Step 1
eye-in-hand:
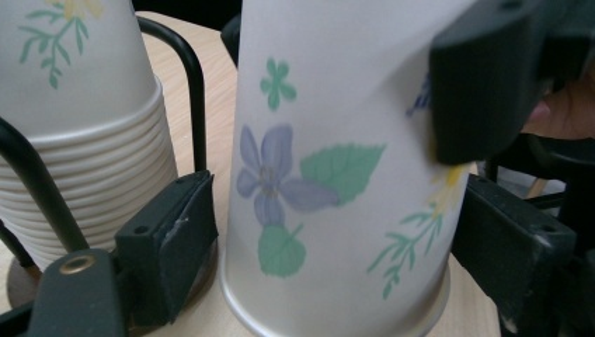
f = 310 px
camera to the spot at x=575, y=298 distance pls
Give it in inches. 2.3
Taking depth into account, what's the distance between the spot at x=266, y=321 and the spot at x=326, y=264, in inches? 1.1
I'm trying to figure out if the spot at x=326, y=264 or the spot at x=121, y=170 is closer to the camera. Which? spot at x=326, y=264
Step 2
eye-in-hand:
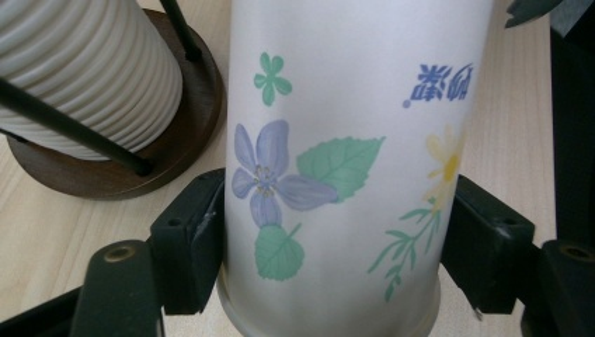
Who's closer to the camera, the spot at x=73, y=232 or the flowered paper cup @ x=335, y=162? flowered paper cup @ x=335, y=162
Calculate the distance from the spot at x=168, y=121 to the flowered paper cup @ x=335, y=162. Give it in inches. 4.9
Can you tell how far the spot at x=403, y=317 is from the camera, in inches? 2.5
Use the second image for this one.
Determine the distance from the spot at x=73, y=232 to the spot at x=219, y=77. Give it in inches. 4.1
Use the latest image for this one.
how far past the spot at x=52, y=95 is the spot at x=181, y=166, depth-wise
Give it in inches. 2.1
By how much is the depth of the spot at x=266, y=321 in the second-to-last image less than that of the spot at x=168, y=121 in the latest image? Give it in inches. 2.6
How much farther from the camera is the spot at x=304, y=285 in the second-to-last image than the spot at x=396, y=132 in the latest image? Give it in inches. 1.0
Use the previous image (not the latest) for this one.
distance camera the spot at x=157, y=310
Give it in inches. 2.6
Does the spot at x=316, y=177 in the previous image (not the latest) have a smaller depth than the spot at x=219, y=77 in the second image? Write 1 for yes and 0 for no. 1
